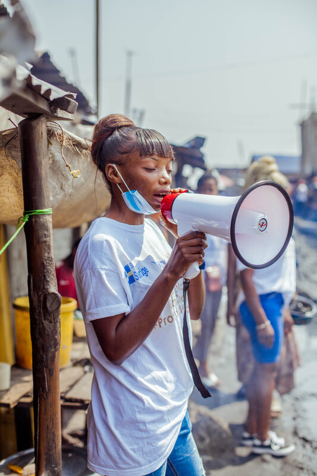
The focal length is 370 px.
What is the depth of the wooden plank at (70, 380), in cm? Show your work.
Edges: (83, 368), (60, 392)
Physical size ≈ 22.2 cm
Size in pixels = √((83 - 60)² + (392 - 368)²) = 33 px
Distance from the camera = focal length × physical size / size in pixels = 370 × 22.2 / 33 = 248.9 cm
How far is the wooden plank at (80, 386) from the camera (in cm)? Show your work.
Edges: (87, 372), (87, 403)
Physical size ≈ 19.0 cm
Size in pixels = 403 - 372 = 31 px
Distance from the camera = focal length × physical size / size in pixels = 370 × 19.0 / 31 = 226.8 cm
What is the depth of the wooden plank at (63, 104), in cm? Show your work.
Edges: (49, 104), (77, 104)
Physical size ≈ 10.4 cm
Size in pixels = 77 - 49 = 28 px
Distance from the camera = focal length × physical size / size in pixels = 370 × 10.4 / 28 = 137.4 cm
